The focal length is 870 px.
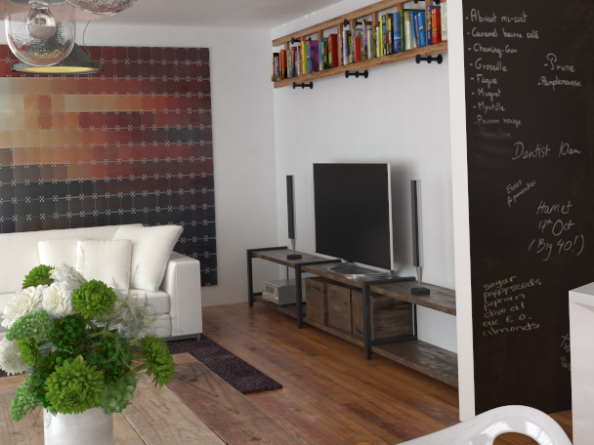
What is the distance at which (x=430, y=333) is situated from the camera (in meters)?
5.65

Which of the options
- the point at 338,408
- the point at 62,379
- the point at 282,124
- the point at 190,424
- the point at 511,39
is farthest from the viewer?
the point at 282,124

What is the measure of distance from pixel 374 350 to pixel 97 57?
11.7 feet

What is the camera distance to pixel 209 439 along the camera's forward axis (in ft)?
6.55

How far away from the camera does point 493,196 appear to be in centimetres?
421

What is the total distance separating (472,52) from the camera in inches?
162

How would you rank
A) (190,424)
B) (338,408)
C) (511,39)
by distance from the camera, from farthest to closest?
(338,408) → (511,39) → (190,424)

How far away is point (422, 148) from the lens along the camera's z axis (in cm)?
557

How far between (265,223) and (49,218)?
192 centimetres

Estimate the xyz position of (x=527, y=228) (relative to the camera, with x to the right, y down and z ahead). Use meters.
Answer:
(1.15, 0.03, 4.30)

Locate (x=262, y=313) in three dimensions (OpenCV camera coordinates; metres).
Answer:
(-0.29, 0.77, 7.42)

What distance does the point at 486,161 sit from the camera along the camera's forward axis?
13.7 feet

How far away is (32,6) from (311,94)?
5228 mm

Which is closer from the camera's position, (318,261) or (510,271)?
(510,271)

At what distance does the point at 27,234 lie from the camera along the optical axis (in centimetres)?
659

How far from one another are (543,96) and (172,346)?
10.6ft

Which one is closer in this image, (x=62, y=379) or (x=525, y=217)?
(x=62, y=379)

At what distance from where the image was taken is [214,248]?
7.86m

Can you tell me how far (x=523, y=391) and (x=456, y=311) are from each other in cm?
52

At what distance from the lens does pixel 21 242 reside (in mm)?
6512

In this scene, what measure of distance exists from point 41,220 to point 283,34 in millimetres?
2621

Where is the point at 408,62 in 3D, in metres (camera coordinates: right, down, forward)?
(0.74, -1.06, 5.66)

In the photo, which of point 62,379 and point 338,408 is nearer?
point 62,379
